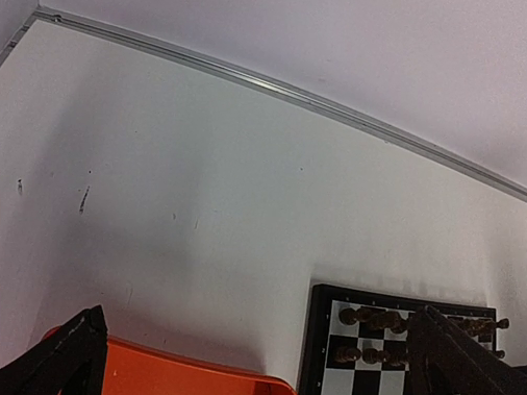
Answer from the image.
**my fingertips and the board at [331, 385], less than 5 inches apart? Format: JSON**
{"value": false}

